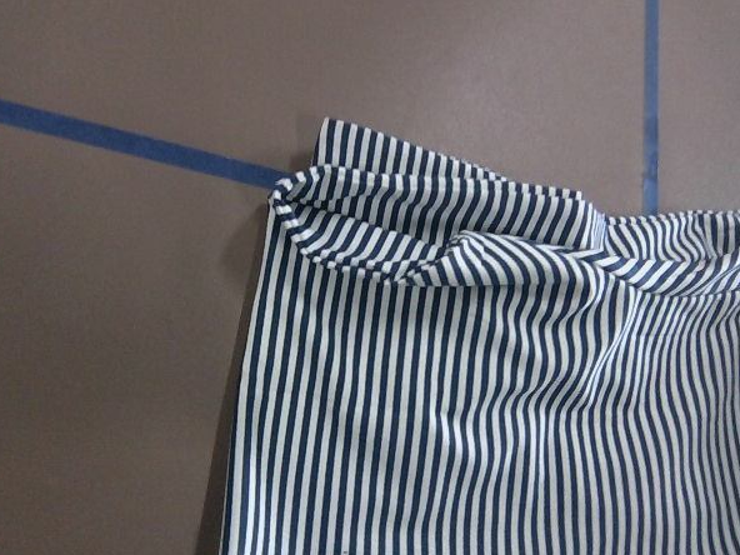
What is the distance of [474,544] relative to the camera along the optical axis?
0.269m

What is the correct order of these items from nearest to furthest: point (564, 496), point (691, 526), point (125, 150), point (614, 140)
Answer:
point (125, 150) → point (564, 496) → point (691, 526) → point (614, 140)

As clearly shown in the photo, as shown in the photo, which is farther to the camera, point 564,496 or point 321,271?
point 564,496

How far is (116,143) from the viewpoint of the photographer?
25.4 cm

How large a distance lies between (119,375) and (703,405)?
304 mm

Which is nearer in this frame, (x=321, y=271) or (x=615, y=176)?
(x=321, y=271)

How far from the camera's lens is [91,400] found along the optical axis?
0.233 metres

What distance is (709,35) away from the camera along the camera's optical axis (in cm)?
39.8

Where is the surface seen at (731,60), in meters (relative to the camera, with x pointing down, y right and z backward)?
(-0.148, 0.248, -0.399)

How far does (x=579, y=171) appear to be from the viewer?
1.079ft

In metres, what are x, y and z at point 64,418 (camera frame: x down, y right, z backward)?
(0.056, -0.121, -0.228)

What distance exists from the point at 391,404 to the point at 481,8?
0.756ft

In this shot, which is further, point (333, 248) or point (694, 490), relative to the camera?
point (694, 490)

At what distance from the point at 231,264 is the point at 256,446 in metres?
0.080

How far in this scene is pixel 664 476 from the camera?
0.308m

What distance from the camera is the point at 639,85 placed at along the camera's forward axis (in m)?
0.357

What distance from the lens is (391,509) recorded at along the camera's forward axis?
0.257 metres

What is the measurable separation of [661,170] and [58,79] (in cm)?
33.2

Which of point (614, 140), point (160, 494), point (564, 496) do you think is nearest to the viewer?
point (160, 494)

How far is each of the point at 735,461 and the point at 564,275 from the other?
158 millimetres

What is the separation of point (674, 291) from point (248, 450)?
24.1 cm

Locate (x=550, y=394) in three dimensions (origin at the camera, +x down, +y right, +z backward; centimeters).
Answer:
(5.8, 9.0, -29.0)

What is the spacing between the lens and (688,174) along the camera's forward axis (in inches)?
14.38
